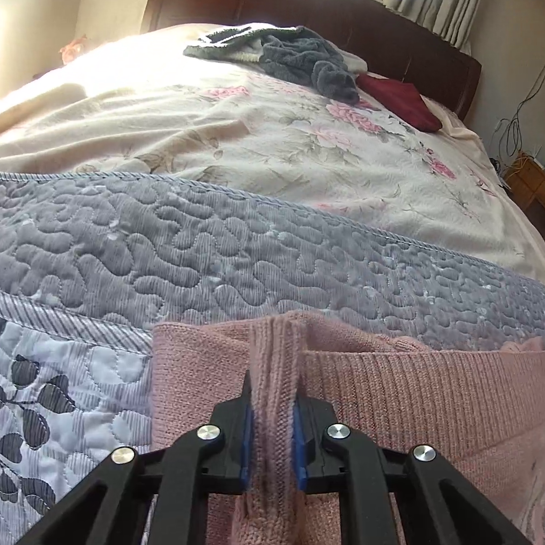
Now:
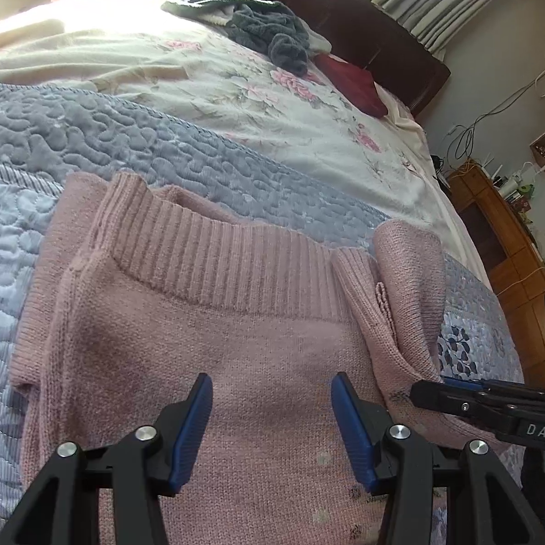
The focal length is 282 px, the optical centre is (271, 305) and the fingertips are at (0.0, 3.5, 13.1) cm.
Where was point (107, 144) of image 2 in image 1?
[188, 252]
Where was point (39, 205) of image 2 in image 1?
[123, 371]
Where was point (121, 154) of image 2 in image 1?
[212, 266]
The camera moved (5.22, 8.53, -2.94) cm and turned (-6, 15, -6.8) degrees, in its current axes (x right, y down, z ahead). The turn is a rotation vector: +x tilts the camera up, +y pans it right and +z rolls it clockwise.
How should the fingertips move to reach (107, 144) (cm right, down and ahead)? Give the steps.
In image 1: (188, 252)
Lens distortion: too large to triangulate
Estimated depth ≈ 20.0 cm
Right of the camera ≈ -15.5 cm
Down from the camera ≈ -15.3 cm
From the fingertips = (right, down, depth) - fingertips = (-15.5, -15.3, 20.0) - (0.0, 3.5, 13.1) = (-15.5, -18.8, 6.9) cm
Would closing now pinch that exact spot? no
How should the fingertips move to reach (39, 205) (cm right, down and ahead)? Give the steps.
In image 1: (123, 371)
Lens distortion: too large to triangulate
Estimated depth ≈ 14.4 cm
Right of the camera ≈ -17.0 cm
Down from the camera ≈ -7.3 cm
From the fingertips = (right, down, depth) - fingertips = (-17.0, -7.3, 14.4) - (0.0, 3.5, 13.1) = (-17.0, -10.8, 1.3) cm
Would closing now pinch that exact spot? no
